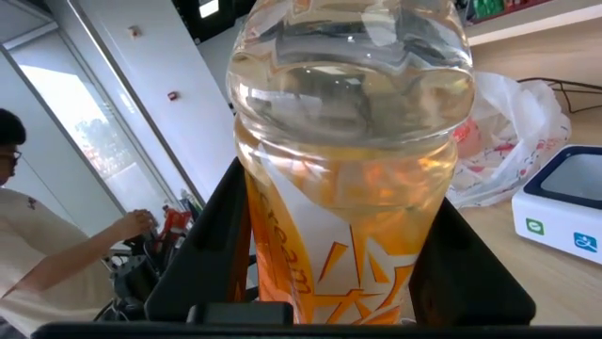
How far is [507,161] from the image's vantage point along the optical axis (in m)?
0.46

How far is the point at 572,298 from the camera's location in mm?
285

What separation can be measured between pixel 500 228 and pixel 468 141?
0.764 feet

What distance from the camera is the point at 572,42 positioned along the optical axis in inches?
23.70

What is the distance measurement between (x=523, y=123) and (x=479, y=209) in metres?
0.15

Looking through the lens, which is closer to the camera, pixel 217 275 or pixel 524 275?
pixel 217 275

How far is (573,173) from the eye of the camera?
1.088 ft

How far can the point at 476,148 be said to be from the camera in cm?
58.2

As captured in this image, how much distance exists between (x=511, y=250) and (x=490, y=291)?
36.3 cm

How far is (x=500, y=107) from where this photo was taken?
553mm

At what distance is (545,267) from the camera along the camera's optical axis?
32.2cm

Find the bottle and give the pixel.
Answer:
(348,188)

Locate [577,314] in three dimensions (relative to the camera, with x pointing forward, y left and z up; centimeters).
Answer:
(27.3, -24.9, -13.0)

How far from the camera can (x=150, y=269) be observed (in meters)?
0.48

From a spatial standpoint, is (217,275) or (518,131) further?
(518,131)

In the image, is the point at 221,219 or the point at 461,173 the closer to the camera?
the point at 221,219

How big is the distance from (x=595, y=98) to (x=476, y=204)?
13.81 inches

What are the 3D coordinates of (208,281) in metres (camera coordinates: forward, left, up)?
(0.071, 0.021, -0.026)
